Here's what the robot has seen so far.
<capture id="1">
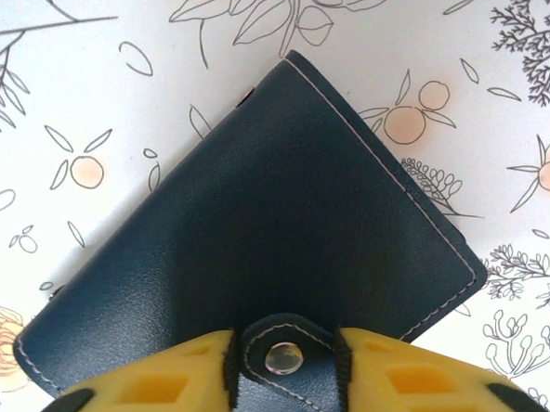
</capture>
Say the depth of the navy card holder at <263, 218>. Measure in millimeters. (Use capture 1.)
87 mm
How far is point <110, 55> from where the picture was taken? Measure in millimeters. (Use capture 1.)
96 mm
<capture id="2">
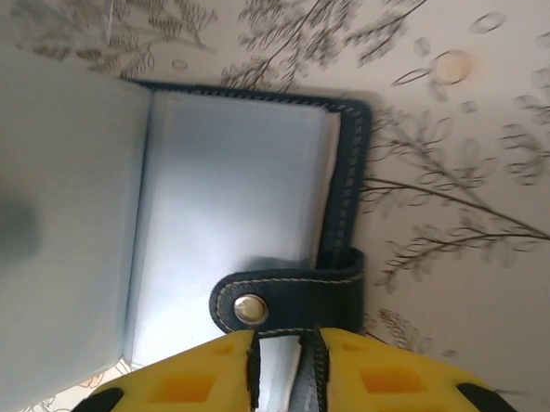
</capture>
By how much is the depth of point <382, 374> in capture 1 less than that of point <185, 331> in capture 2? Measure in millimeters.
56 mm
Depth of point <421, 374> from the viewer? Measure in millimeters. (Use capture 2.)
66 mm
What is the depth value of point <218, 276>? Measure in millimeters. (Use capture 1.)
90 mm
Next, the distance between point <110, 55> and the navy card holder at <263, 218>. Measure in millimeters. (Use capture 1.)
60 mm
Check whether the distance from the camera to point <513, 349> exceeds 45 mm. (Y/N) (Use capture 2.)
Y
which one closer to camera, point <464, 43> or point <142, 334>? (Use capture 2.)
point <464, 43>
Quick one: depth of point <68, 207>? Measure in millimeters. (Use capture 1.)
104 mm
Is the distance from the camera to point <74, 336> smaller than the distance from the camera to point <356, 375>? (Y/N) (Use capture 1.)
N
